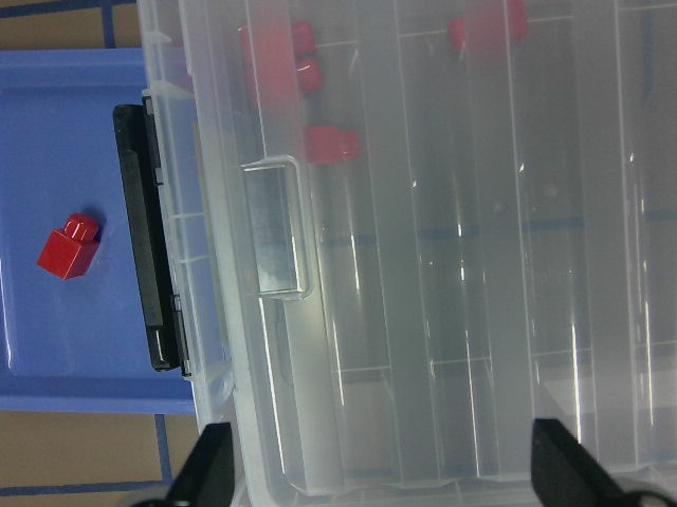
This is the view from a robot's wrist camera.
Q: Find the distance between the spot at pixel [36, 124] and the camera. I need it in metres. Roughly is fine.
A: 0.46 m.
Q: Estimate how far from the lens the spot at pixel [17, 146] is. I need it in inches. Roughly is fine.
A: 18 in.
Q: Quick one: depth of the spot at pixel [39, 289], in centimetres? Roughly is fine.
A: 48 cm.
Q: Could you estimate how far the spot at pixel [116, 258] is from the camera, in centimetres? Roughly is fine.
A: 48 cm.
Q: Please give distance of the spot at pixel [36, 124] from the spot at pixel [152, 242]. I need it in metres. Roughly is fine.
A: 0.25 m.
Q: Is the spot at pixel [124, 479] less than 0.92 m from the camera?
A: Yes.
